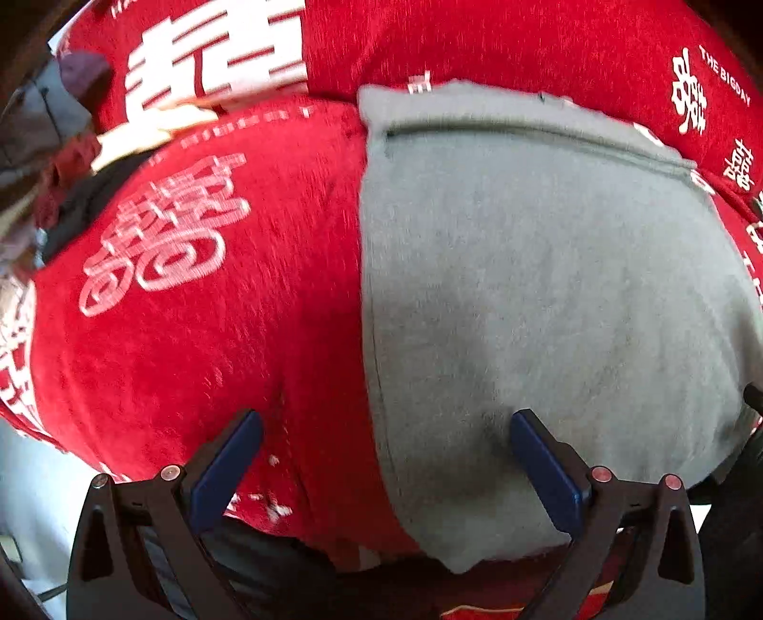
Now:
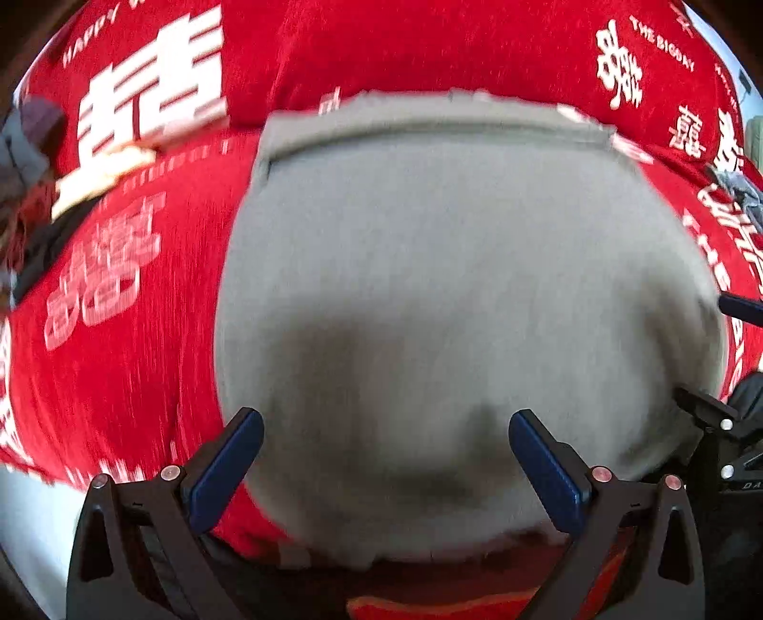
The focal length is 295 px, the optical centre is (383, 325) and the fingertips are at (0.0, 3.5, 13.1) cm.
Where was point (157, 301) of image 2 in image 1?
[251, 271]
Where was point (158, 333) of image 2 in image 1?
[255, 310]
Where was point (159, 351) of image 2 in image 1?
[258, 333]
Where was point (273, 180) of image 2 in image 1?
[392, 155]
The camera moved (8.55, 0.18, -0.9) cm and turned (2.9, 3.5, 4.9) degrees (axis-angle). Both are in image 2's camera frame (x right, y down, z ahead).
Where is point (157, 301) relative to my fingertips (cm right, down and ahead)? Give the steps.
In image 1: (251, 271)
Lens distortion: too large to triangulate
Depth ≈ 20.5 cm
Right of the camera ≈ -20.1 cm
Down from the camera ≈ -2.2 cm
Offset = (right, down, depth) − fingertips = (-20.1, -2.2, 20.5) − (0.0, 3.5, 13.1) = (-20.1, -5.7, 7.4) cm
If I closed now, would that point be between the fingertips? no
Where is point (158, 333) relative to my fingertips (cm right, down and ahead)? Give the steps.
In image 1: (255, 310)
Lens distortion: too large to triangulate
Depth ≈ 19.1 cm
Right of the camera ≈ -18.6 cm
Down from the camera ≈ 0.6 cm
Offset = (right, down, depth) − fingertips = (-18.6, 0.6, 19.1) − (0.0, 3.5, 13.1) = (-18.6, -2.9, 6.0) cm
If I closed now, would that point be between the fingertips? no
